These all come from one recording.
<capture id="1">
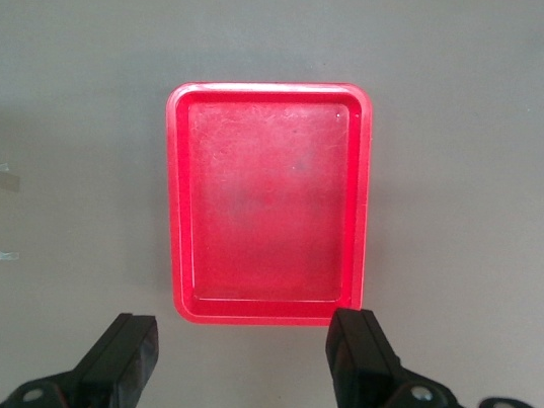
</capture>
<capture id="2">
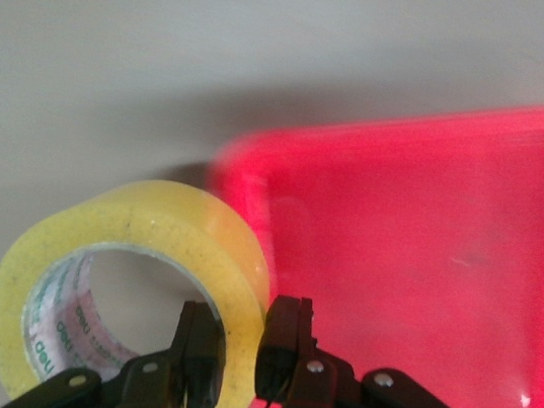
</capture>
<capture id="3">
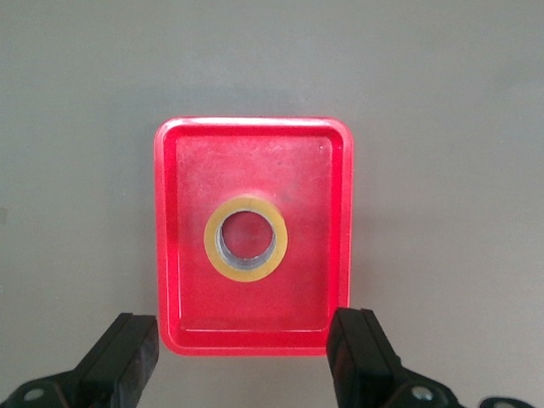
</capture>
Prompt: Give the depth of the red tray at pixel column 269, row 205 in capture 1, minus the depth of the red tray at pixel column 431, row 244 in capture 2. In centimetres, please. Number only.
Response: 27.1

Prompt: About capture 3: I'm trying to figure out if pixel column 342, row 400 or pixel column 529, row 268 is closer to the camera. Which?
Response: pixel column 342, row 400

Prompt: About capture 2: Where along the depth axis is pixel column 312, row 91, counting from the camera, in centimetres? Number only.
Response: 24.7

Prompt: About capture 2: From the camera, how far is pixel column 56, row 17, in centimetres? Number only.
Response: 23.2

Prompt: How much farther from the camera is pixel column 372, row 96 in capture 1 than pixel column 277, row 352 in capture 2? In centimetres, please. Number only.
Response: 40.2

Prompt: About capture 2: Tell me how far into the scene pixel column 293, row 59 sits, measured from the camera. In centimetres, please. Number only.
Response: 24.0

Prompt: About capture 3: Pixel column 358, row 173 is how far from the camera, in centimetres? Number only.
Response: 55.0

